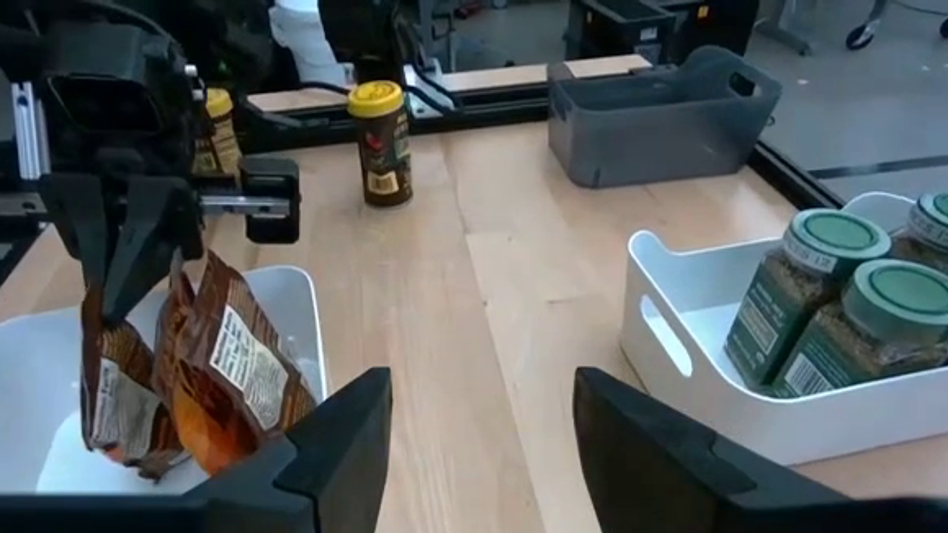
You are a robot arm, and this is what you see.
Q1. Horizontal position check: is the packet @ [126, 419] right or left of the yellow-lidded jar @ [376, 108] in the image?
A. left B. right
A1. A

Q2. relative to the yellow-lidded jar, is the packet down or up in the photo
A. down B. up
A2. A

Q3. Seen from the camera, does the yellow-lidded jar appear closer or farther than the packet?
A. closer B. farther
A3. B

